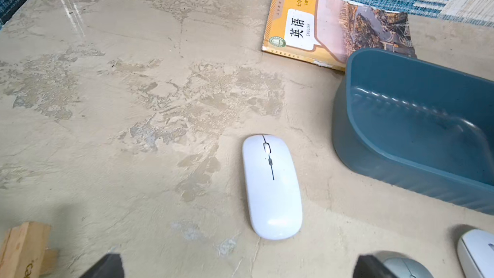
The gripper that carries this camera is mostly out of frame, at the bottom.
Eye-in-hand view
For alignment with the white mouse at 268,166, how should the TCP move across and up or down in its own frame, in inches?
1.1 inches to the right, then 2.5 inches down
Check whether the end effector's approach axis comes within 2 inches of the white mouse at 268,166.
No
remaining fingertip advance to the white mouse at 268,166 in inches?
About 5.9 inches
